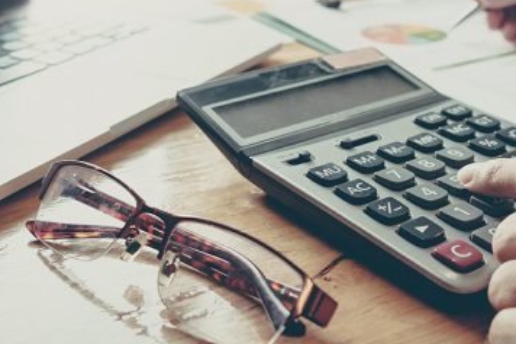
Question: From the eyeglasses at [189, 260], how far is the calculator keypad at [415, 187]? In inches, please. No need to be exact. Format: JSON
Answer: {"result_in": 4}

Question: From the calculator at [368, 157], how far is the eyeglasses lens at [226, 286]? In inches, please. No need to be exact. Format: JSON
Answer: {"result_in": 4}

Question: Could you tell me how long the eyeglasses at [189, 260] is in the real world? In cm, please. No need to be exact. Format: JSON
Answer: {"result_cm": 13}

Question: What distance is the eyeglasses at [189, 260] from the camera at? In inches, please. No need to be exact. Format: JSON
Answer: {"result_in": 18}

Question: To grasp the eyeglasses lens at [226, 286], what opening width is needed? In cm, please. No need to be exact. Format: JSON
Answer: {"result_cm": 5}

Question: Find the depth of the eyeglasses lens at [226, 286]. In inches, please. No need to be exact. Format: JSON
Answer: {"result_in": 18}

